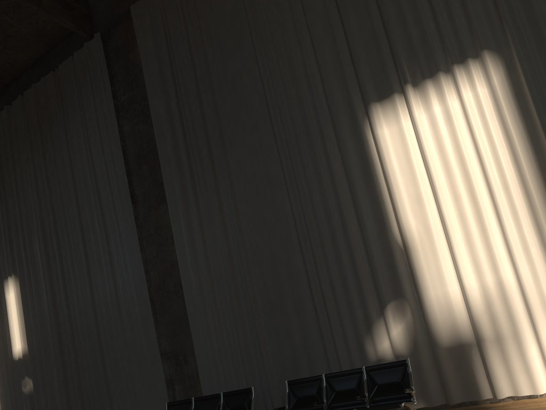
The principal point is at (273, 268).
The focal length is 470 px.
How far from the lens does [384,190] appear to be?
6.81 meters

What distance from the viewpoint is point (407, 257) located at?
6612 millimetres

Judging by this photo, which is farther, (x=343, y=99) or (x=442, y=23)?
(x=343, y=99)

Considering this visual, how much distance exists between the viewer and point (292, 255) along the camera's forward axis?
7498 mm

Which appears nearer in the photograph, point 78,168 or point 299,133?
point 299,133

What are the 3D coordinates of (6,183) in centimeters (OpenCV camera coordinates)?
(-670, -214, 1178)

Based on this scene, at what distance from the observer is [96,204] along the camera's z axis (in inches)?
394

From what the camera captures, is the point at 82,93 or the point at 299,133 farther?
the point at 82,93

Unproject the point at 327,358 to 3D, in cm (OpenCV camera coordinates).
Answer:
(83, 138, 720)

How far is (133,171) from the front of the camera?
969 cm

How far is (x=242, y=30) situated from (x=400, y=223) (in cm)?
447

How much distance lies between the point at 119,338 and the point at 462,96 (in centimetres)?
749

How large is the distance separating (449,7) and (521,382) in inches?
197

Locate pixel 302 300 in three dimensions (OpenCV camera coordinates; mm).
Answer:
(467, 510, 7394)

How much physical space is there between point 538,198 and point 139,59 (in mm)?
7966

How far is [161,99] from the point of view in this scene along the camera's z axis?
9.07 metres

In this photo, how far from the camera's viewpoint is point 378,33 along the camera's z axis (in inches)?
270

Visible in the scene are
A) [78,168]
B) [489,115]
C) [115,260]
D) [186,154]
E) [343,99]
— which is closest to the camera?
[489,115]

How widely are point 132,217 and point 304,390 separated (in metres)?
5.20

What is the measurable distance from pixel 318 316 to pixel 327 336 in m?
0.33

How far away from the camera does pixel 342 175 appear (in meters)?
7.17

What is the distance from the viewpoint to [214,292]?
326 inches

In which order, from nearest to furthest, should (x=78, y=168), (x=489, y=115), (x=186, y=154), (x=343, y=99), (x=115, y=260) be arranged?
(x=489, y=115) → (x=343, y=99) → (x=186, y=154) → (x=115, y=260) → (x=78, y=168)
